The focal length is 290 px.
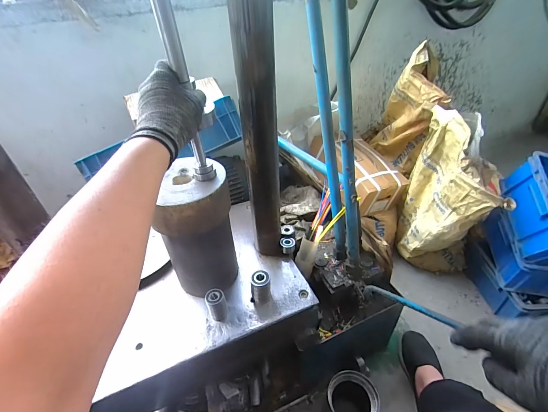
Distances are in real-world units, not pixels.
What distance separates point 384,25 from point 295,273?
1109 mm

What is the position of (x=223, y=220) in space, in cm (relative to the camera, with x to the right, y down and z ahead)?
(-9.2, 2.7, 53.0)

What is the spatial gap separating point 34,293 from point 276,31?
1175mm

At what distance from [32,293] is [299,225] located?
72.2 cm

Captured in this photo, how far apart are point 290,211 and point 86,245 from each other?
0.697 m

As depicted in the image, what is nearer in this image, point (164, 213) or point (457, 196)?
point (164, 213)

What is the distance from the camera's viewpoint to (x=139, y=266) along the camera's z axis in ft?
0.905

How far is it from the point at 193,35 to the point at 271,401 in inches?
44.42

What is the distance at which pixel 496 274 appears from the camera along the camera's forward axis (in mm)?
1001

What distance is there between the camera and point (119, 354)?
0.519 m

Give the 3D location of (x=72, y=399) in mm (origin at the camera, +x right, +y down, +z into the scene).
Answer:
(-130, 125, 189)

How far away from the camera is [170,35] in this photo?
37.5cm

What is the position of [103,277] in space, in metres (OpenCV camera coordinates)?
(-0.127, 0.053, 0.218)

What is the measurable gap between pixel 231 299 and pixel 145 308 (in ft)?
0.580

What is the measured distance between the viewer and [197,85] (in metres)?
0.847

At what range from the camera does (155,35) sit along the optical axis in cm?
89.1

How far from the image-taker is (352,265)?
724 millimetres

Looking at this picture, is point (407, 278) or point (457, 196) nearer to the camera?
point (457, 196)

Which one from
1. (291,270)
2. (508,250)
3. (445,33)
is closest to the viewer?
(291,270)

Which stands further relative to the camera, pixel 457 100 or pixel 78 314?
pixel 457 100

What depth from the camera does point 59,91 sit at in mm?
877

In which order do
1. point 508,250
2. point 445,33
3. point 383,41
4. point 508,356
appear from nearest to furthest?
point 508,356 < point 508,250 < point 383,41 < point 445,33

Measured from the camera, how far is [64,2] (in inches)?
29.83
